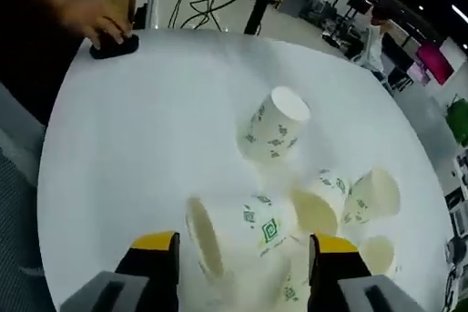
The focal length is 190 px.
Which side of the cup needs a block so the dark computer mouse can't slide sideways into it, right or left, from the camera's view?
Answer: left
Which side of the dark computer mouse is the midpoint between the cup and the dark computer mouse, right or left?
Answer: right
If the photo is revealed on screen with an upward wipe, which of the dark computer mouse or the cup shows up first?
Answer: the cup
